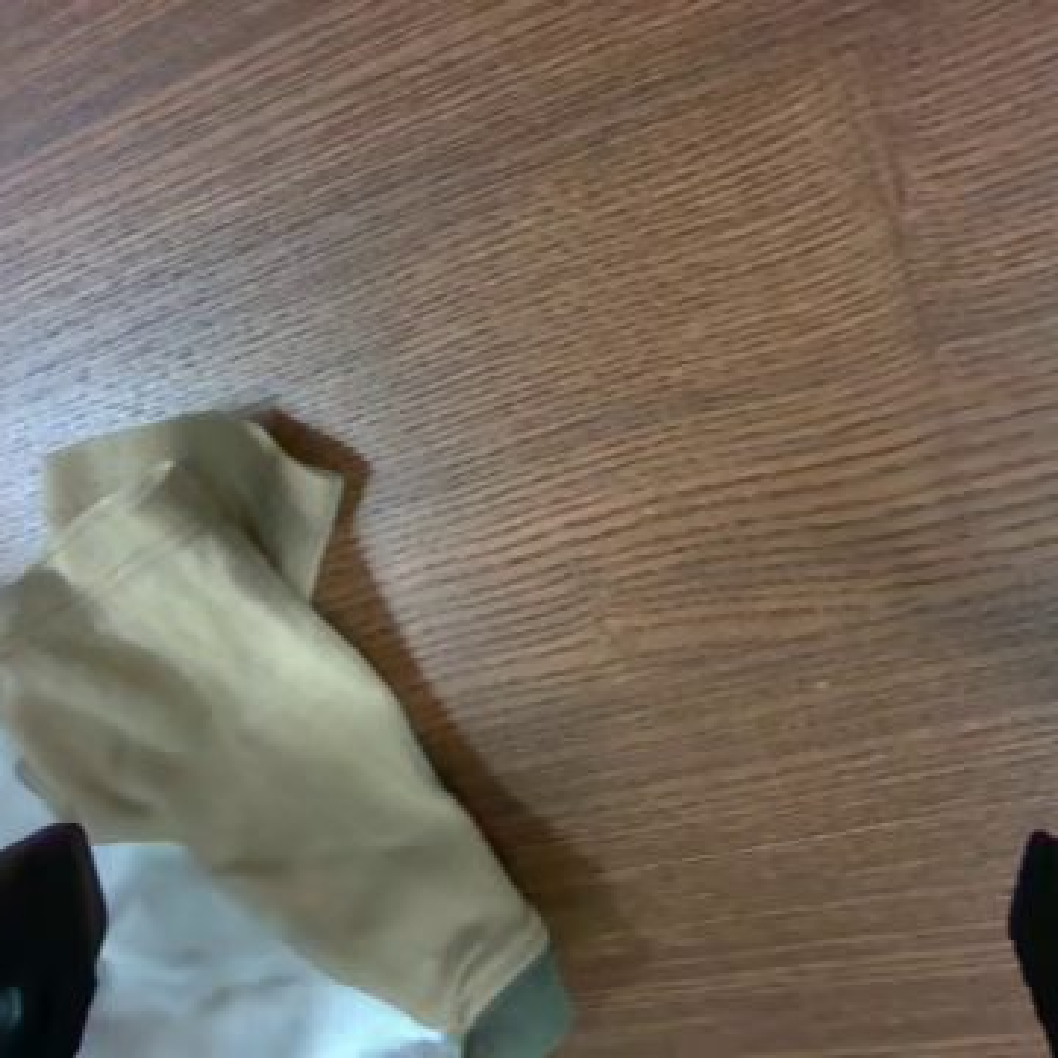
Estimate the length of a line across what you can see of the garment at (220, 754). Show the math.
True span ≈ 12.7 cm
Edges: (79, 448), (318, 965)
Apparent span = √((318 - 79)² + (965 - 448)²) = 570 px
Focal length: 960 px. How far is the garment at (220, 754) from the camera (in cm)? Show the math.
Distance from the camera = focal length × true span / apparent span = 960 × 12.7 / 570 = 21.4 cm
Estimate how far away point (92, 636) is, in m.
0.208
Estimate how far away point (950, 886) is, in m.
0.192
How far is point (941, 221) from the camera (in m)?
0.173
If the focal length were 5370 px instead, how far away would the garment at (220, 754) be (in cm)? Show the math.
Distance from the camera = focal length × true span / apparent span = 5370 × 12.7 / 570 = 119.6 cm
